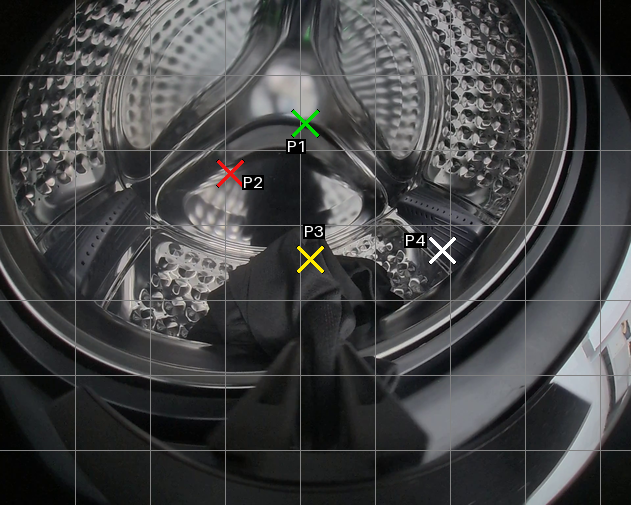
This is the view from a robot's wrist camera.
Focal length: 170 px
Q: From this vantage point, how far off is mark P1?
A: I'd estimate 17.4 cm.
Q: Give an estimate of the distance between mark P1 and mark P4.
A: I'd say 23.9 cm.
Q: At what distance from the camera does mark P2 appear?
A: Approximately 19.9 cm.
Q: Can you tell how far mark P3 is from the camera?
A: 10.1 cm or so.
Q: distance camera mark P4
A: Estimated at 19.8 cm.
